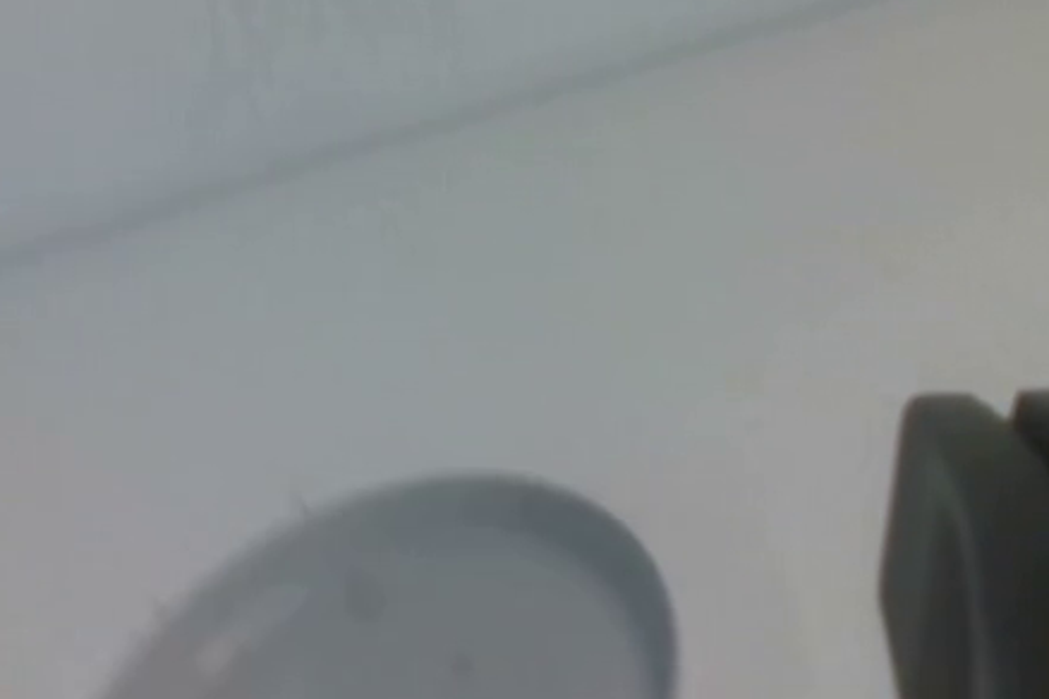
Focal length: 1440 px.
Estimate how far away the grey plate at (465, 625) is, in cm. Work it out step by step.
Physical size ≈ 13.9 cm
Opposite edges: (164, 628), (671, 628)
Apparent size = 671 - 164 = 507 px
Distance from the camera = focal length × physical size / apparent size = 1440 × 13.9 / 507 = 39.5 cm
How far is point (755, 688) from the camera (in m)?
0.37
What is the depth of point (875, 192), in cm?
55.5
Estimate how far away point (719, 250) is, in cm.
54.9
